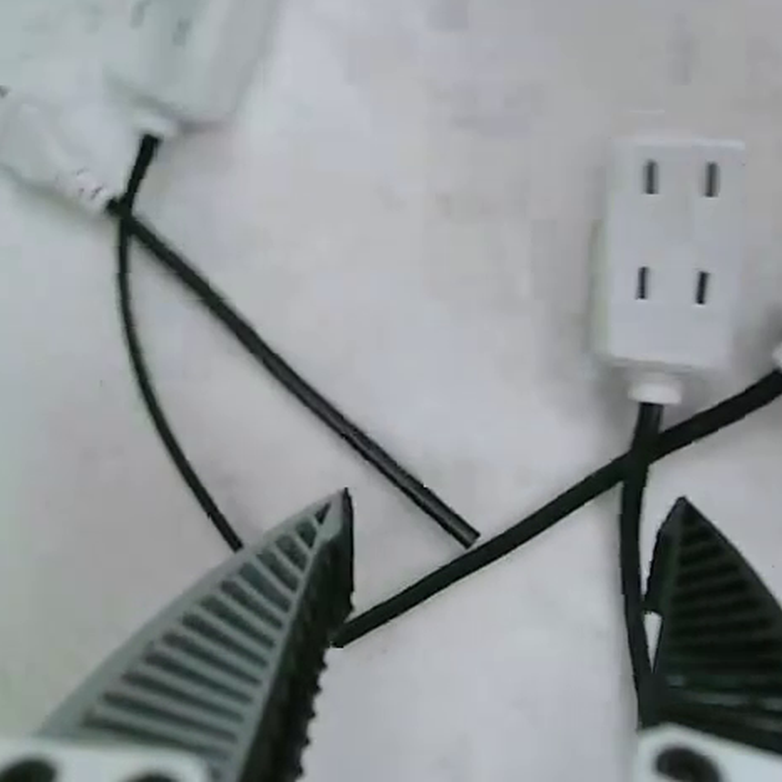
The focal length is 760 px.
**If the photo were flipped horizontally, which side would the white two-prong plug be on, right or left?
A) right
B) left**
A

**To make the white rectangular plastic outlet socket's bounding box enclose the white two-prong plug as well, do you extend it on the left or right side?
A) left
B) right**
A

